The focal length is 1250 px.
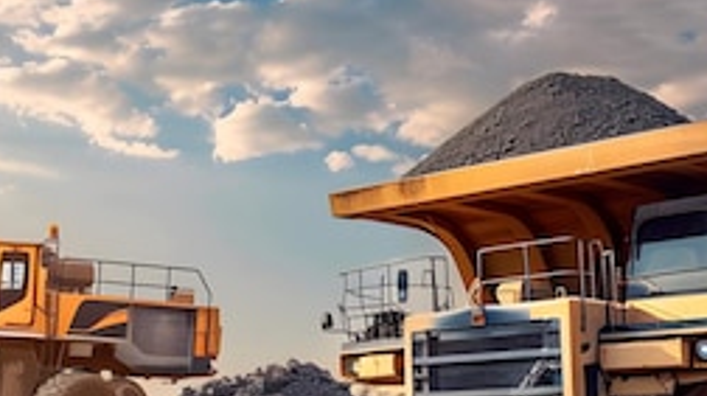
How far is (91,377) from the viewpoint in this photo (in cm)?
1897

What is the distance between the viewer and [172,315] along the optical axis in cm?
2097

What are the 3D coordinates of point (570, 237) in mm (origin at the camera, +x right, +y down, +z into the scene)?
(1796, 337, 10620)

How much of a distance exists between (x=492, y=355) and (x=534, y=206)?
2141mm

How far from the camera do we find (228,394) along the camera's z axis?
9.07 meters

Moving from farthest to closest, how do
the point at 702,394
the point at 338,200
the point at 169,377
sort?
the point at 169,377 > the point at 338,200 > the point at 702,394

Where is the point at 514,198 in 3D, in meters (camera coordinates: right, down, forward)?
(1.35, 0.01, 10.76)

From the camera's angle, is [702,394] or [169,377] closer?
[702,394]

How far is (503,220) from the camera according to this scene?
453 inches

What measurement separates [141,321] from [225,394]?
11752mm

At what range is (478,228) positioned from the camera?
11704 mm

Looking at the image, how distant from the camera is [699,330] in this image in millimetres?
8920

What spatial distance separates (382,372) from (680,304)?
242 cm

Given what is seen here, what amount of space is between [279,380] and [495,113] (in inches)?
167

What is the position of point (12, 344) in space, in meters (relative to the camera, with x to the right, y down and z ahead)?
(-5.33, 2.28, 19.11)

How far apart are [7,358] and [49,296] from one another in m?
1.18

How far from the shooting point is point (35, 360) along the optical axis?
1926 cm

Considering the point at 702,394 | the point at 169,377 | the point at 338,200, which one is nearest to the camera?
the point at 702,394

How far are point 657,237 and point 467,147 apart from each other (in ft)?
7.13

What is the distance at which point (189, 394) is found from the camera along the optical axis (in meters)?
9.09

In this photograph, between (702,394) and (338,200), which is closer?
(702,394)

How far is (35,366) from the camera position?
63.1 feet
